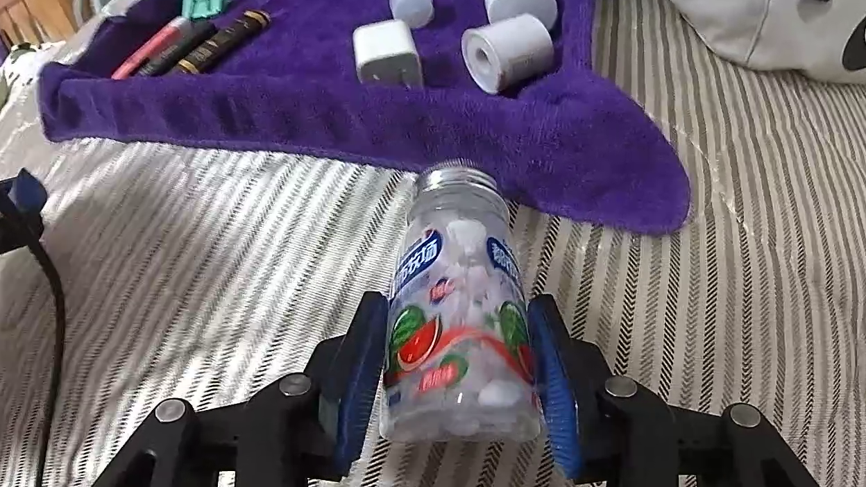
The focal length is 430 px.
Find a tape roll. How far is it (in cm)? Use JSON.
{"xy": [505, 51], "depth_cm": 17.2}
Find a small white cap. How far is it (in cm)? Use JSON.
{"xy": [411, 1], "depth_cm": 21.4}
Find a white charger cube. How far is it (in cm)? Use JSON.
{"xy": [384, 53], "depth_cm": 17.2}
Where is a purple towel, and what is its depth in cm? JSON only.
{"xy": [325, 119], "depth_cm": 15.8}
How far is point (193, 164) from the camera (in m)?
0.18
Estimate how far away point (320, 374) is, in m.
0.08
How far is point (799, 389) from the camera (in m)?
0.11
